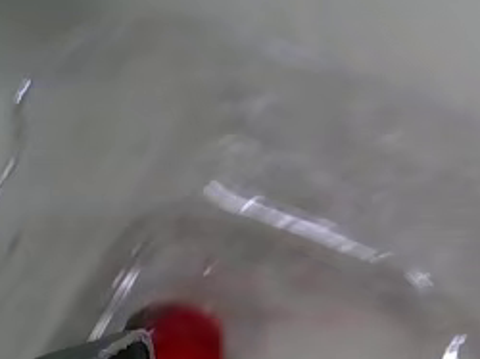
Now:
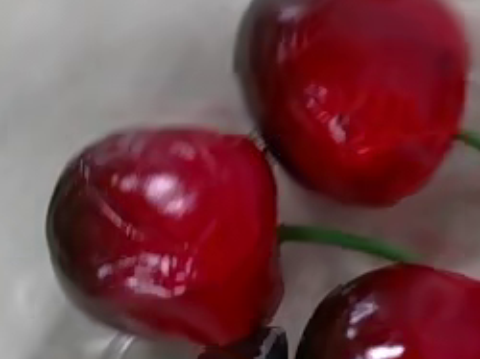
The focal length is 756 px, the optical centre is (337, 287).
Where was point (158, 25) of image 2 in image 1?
[98, 207]
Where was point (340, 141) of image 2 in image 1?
moved
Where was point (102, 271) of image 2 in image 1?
moved
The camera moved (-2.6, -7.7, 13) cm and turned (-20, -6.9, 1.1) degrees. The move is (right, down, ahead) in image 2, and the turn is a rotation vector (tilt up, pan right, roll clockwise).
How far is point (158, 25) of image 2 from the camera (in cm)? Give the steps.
In image 1: (98, 207)
Lens distortion: small
Without the rotation = (98, 207) rotated by (20, 6.9, -1.1) degrees = (172, -71)
Shift in y = -71 - 25 = -96 px
Pixels from centre = -71 - 287 = -358 px
Depth = (focal length · move down - pixels from centre · move ahead) / shift = (756 · (-7.7) - (-358) · 13) / (-96) = (-5821.2 - (-4654)) / (-96) = -1167.2 / (-96) = 12.2 cm
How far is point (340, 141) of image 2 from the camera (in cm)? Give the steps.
In image 1: it moved, so can't triangulate
Depth by eye ≈ 9.8 cm
